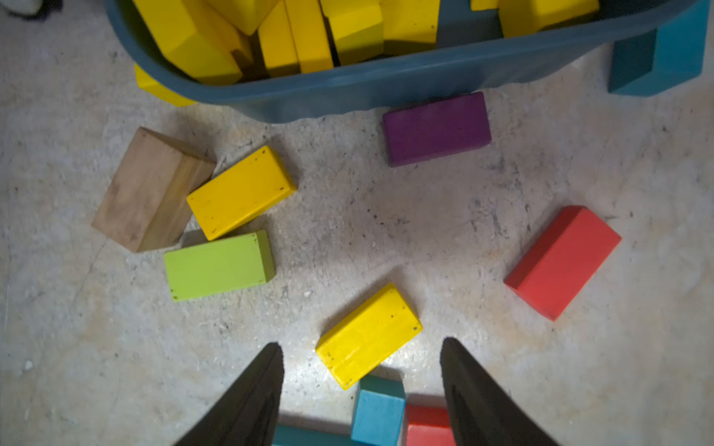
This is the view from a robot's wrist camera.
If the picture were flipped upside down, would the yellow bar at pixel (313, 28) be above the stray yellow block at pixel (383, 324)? no
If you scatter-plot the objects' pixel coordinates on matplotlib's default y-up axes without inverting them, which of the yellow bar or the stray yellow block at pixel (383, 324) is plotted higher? the stray yellow block
